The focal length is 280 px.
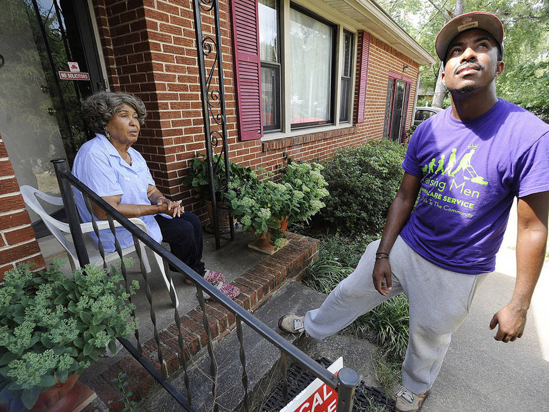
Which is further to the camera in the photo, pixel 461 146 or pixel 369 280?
pixel 369 280

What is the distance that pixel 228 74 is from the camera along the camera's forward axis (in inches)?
117

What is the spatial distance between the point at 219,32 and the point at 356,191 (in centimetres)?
237

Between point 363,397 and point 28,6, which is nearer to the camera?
point 363,397

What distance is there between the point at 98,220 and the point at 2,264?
0.55 meters

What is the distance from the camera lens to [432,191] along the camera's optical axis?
1.34 metres

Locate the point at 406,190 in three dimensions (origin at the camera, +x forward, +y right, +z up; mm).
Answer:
(1559, 735, 86)

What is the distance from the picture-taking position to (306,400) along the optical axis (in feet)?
3.39

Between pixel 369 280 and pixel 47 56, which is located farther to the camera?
pixel 47 56

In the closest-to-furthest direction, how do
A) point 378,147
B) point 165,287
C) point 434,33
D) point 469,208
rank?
point 469,208
point 165,287
point 378,147
point 434,33

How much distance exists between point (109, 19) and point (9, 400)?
274 centimetres

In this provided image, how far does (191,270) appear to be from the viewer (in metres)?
1.07

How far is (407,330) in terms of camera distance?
2.07 meters

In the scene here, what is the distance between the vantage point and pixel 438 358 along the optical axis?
1.46 metres

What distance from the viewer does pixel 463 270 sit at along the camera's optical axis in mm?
1260

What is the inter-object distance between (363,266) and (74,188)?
208 cm

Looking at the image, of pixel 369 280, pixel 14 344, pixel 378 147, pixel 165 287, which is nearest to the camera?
pixel 14 344

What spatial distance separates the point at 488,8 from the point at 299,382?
1792 centimetres

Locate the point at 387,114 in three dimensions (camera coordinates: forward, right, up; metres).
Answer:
(7.63, 3.08, 2.49)

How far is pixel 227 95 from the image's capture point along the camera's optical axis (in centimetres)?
300

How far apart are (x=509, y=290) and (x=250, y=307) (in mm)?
2597

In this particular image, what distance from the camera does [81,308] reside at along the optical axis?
3.24 feet

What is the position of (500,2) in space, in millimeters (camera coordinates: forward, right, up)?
(12279, 9971, 8986)
